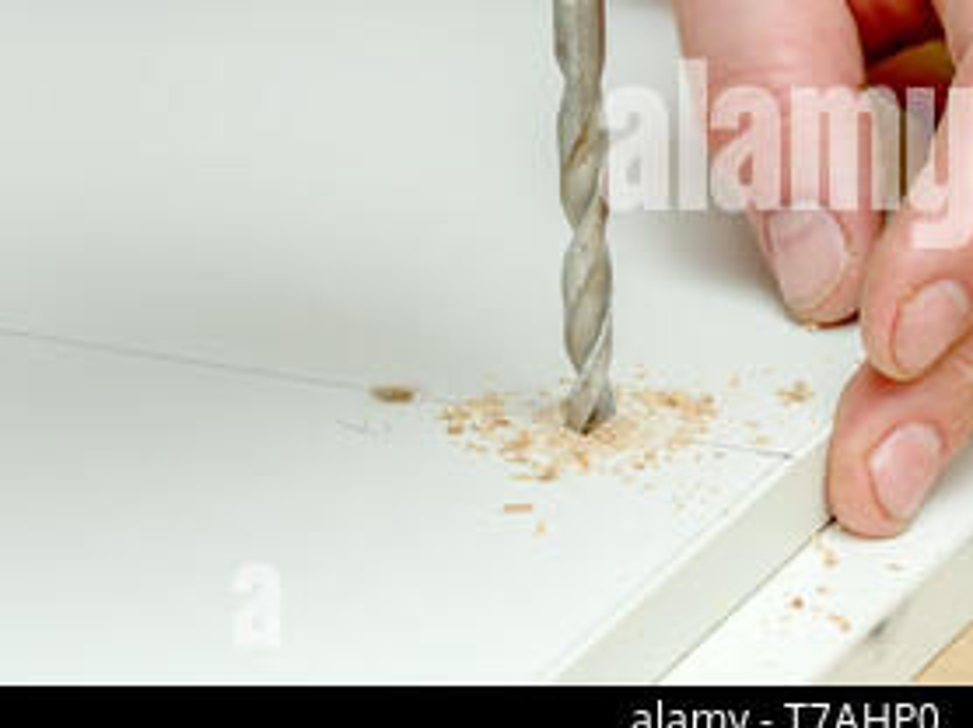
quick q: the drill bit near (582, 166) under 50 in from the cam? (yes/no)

yes

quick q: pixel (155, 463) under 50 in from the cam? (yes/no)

yes

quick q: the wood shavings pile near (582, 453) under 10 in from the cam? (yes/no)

no

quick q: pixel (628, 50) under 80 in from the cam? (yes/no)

yes

